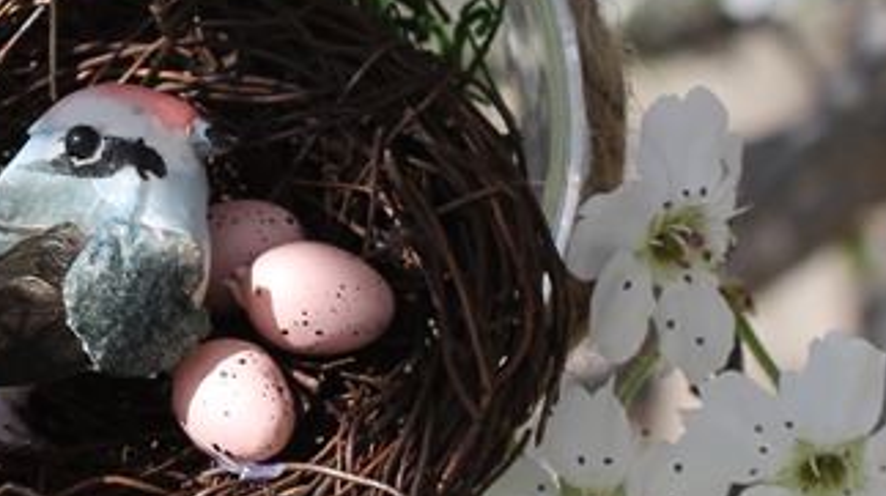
Give me the range from the camera to the pink speckled egg @ x=316, y=300. [inches]
Answer: 13.0 in
Give me the range from the camera to the twig nest @ x=248, y=34. [inches]
Answer: 13.7 in
Give me the range from the camera to the hanging ornament. [inches]
Answer: 13.3 in
Give me the range from the camera to the spot at x=371, y=448. [inches]
Answer: 12.4 in
Give me the range from the camera to the spot at x=75, y=149. [inches]
Answer: 13.2 in
Give me the range from the camera to the spot at x=410, y=132. [inches]
Answer: 13.0 in
Estimate the true distance between the hanging ornament @ x=130, y=97 and the pink speckled egg @ x=316, y=300. [inches]
Answer: 1.1 in
what depth is the spot at x=119, y=198 at
[inches]
Answer: 13.2 in
